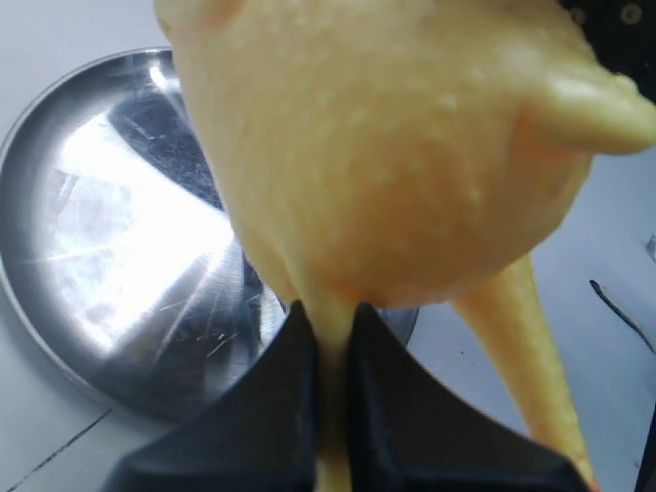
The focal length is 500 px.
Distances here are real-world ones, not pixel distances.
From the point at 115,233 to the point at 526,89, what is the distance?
244 mm

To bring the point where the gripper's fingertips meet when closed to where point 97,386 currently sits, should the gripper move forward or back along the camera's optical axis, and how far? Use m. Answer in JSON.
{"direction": "forward", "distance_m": 0.110}

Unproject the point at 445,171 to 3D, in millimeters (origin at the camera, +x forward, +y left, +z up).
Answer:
(94, -22, 10)

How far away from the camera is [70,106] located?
293 mm

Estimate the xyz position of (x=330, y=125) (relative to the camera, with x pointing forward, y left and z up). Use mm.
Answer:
(99, -1, 19)

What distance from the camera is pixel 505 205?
3.84 inches

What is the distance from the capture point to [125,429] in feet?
0.79

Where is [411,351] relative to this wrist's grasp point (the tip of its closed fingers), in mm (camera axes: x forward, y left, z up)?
(211, -54, -52)

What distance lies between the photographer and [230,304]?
0.29 m

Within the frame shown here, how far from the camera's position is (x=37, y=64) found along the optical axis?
30.9 centimetres

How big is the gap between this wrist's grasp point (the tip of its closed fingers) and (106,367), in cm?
16.5

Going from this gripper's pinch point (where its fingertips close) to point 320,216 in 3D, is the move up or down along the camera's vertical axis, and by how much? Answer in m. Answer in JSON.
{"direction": "up", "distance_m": 0.033}

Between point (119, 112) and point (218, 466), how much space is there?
0.30 metres

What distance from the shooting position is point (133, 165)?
0.30m

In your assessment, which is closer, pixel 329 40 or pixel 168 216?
pixel 329 40

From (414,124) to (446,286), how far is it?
0.04 m

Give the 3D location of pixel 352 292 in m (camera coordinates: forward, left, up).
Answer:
(0.109, -0.006, -0.015)

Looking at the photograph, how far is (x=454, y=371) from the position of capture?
0.34 meters

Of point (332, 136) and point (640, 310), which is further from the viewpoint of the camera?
point (640, 310)

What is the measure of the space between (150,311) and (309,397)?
214 millimetres

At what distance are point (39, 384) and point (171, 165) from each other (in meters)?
0.14

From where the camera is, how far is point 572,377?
15.26 inches

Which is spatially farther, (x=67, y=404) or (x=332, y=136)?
(x=67, y=404)

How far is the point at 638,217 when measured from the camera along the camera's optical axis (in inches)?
21.26

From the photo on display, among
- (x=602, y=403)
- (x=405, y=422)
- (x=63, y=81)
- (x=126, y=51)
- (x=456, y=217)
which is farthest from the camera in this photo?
(x=602, y=403)

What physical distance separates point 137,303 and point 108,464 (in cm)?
7.6

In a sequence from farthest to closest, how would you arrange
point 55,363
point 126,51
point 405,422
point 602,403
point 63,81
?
point 602,403 → point 126,51 → point 63,81 → point 55,363 → point 405,422
